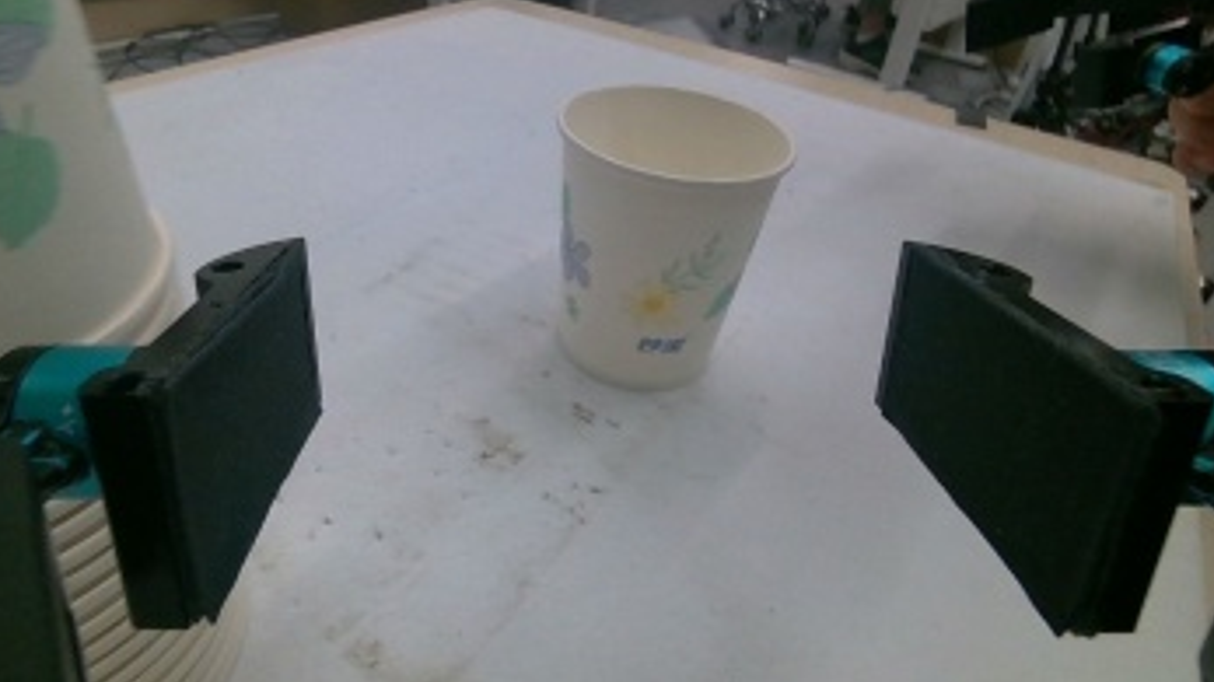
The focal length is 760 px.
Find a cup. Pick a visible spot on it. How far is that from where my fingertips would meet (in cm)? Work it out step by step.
Where the fingertips would meet: pixel (602, 317), depth ≈ 11.2 cm
Cup: pixel (673, 232), depth ≈ 20.8 cm
Forward = object depth − fingertip depth = 20.8 − 11.2 = 9.6 cm
Right of the fingertips ≈ 2.9 cm
Down from the fingertips ≈ -1.8 cm
Straight-line distance = √(forward² + right² + down²) = √(9.6² + 2.9² + (-1.8)²) = 10.2 cm
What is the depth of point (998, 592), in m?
0.19
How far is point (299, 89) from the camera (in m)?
0.45
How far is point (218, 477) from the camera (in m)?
0.07
